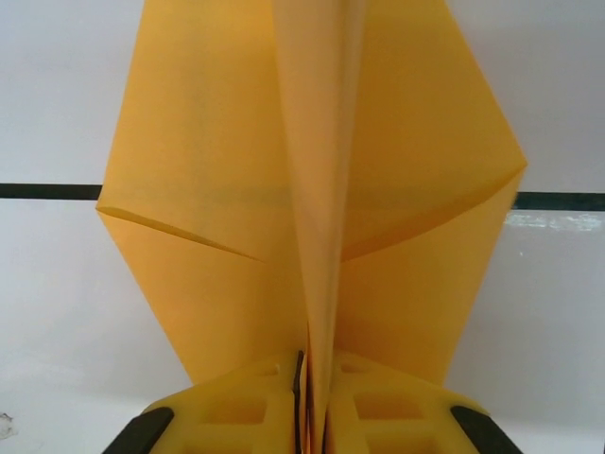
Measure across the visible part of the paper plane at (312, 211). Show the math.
Real span ≈ 9.3 cm
Endpoints: (108, 163), (490, 253)
Span in the image = sqrt((490 - 108)^2 + (253 - 163)^2) = 392 px
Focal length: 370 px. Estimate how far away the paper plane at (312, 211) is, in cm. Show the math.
Distance = focal length * real span / span in the image = 370 * 9.3 / 392 = 8.8 cm
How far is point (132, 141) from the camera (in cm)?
9.0
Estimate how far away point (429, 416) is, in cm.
6.0
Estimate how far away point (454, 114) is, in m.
0.082
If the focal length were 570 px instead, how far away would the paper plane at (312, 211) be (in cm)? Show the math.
Distance = focal length * real span / span in the image = 570 * 9.3 / 392 = 13.5 cm
